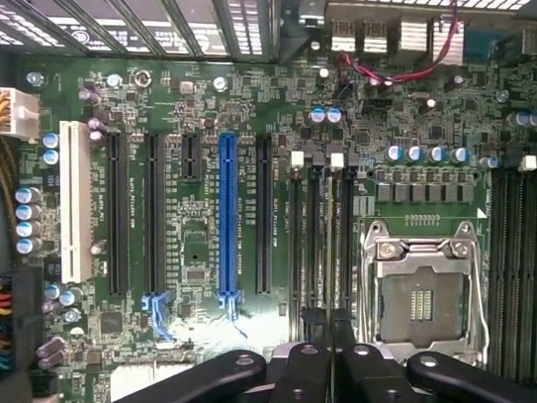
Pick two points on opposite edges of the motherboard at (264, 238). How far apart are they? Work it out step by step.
Physical size ≈ 26.8 cm
Edge pixels: (26, 238), (490, 238)
Size in the image = 490 − 26 = 464 px
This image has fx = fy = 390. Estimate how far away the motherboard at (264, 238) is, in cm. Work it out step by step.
Depth = focal length × physical size / size in the image = 390 × 26.8 / 464 = 22.5 cm
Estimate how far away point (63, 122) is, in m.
0.20
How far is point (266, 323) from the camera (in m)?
0.23
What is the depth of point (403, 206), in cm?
23.5
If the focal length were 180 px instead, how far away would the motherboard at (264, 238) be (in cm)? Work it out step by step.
Depth = focal length × physical size / size in the image = 180 × 26.8 / 464 = 10.4 cm
